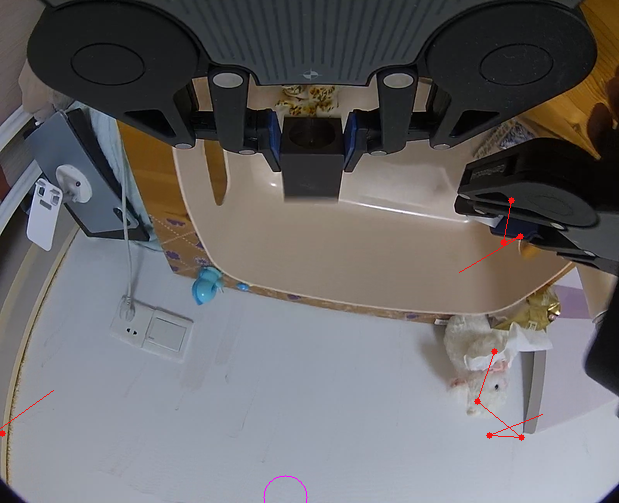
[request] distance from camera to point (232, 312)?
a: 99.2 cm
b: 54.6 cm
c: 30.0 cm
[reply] b: 54.6 cm
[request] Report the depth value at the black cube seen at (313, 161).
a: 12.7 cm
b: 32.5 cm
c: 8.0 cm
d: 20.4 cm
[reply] a: 12.7 cm
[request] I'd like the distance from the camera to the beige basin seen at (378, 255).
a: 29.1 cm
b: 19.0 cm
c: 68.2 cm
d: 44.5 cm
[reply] a: 29.1 cm
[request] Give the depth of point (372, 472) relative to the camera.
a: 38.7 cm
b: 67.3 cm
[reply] a: 38.7 cm
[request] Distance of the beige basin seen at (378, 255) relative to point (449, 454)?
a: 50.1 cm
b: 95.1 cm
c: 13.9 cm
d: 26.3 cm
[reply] a: 50.1 cm
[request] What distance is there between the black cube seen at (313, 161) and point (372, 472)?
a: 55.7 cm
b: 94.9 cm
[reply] a: 55.7 cm
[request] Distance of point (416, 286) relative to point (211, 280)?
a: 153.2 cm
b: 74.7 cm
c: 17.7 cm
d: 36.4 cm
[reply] d: 36.4 cm
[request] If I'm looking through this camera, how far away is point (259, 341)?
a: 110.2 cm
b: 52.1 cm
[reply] b: 52.1 cm
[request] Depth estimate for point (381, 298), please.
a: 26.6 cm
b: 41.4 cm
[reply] a: 26.6 cm
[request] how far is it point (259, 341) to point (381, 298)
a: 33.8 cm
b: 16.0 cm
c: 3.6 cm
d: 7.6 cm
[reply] a: 33.8 cm
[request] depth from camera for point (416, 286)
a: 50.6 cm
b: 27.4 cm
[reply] b: 27.4 cm
